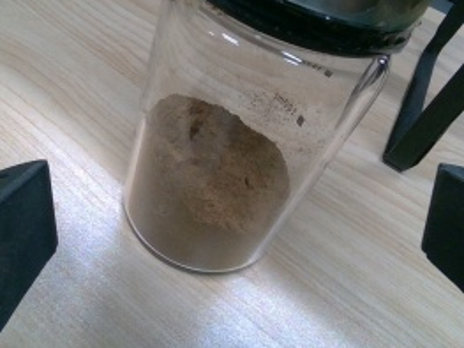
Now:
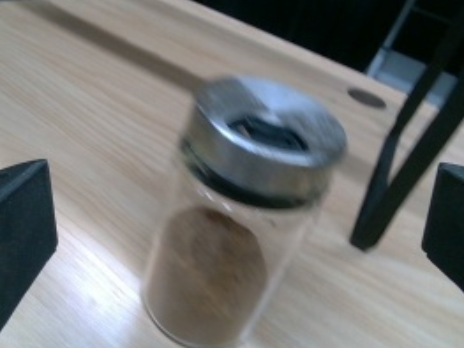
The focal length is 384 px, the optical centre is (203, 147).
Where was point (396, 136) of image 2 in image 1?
[434, 54]
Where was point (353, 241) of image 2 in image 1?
[387, 160]
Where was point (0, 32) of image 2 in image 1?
out of view
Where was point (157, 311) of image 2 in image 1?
[141, 221]
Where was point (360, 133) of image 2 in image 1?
hidden
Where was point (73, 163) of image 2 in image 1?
[45, 46]
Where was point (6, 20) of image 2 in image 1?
out of view
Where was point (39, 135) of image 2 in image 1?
[4, 12]
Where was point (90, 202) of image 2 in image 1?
[64, 91]
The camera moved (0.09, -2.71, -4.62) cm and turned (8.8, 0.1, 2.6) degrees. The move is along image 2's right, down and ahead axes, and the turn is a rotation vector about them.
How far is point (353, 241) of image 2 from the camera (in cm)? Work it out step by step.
Same point in image 1: (387, 160)
Lens distortion: small
Without the rotation = (387, 160) rotated by (-8.8, -0.1, -2.6) degrees = (391, 211)
Shift in x = 391 - 353 = 38 px
Pixels from centre = 391 - 203 = 188 px
Depth = (focal length × move right - pixels from centre × move ahead) / shift = (384 × 0.09 - 188 × (-4.62)) / 38 = (34.56 - (-868.56)) / 38 = 903.12 / 38 = 23.8 cm
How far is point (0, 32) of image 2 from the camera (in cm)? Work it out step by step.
Same point in image 1: out of view, so can't triangulate
Depth by eye ≈ 37.3 cm
